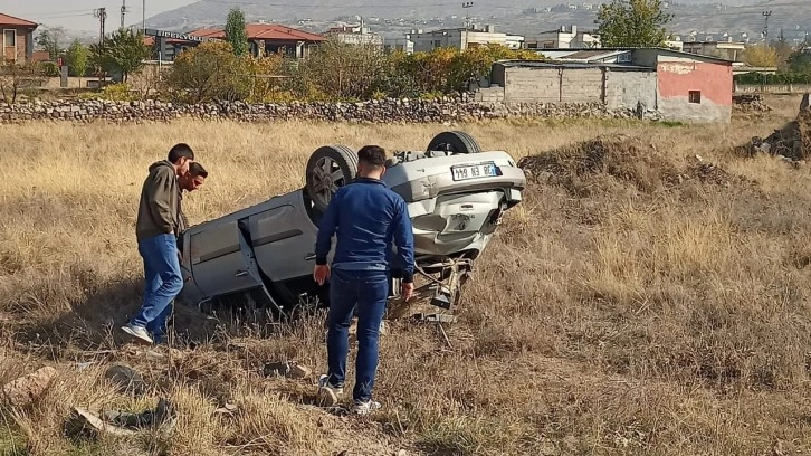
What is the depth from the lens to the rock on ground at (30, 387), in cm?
504.3
